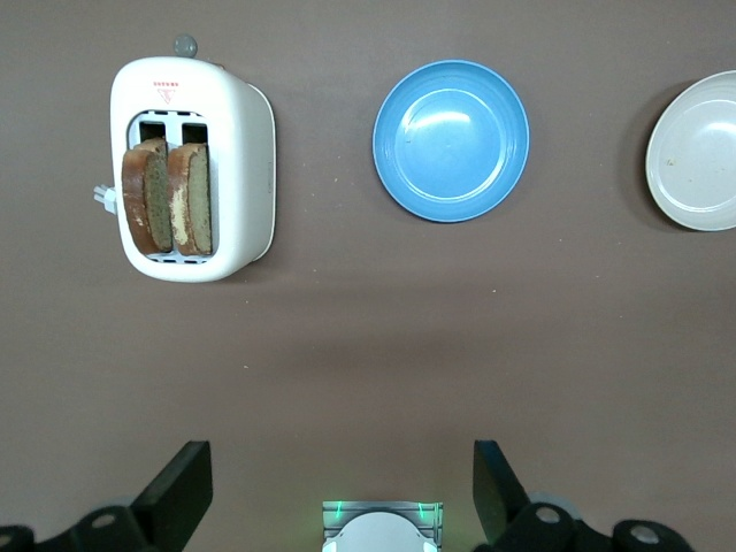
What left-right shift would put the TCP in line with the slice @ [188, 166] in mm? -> 156 mm left
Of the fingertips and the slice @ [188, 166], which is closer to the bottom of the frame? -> the fingertips
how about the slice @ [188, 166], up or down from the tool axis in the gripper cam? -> up
